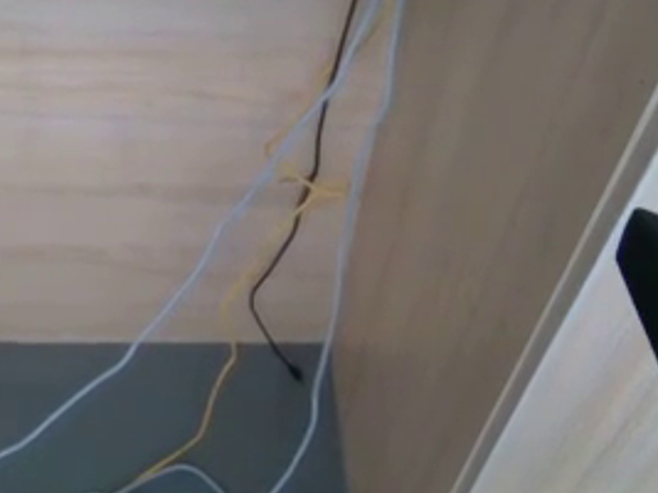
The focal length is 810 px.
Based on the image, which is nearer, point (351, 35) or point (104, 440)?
point (351, 35)

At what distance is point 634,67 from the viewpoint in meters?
0.43

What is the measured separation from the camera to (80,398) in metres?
1.09

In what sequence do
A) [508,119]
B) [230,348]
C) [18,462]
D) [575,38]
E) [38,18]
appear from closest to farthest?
[575,38], [508,119], [38,18], [18,462], [230,348]

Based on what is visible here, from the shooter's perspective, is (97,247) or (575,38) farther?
(97,247)

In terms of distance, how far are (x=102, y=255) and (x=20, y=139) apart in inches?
7.72

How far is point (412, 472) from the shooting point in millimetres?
787

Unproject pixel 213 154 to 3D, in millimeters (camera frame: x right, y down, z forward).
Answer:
(-134, -102, 951)

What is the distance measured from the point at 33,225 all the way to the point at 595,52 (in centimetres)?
73.7

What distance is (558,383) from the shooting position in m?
0.55

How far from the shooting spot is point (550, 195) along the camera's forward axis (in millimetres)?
522

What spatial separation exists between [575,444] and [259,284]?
57.8 centimetres

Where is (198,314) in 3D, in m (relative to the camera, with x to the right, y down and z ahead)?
(-0.182, 0.098, 1.140)

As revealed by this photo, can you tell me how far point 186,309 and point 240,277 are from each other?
0.10m

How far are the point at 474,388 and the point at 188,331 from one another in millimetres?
610

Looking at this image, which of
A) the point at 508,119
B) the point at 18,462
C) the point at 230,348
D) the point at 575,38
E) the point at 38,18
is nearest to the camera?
the point at 575,38

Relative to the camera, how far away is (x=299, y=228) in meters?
1.04

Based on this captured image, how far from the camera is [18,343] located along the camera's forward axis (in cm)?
113.9

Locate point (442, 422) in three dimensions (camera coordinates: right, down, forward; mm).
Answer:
(93, 150, 707)

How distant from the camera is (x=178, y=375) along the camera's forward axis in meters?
1.13

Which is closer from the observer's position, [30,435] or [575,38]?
[575,38]

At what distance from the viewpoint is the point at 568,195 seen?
50.0 cm

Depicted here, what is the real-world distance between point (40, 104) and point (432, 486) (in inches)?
22.03
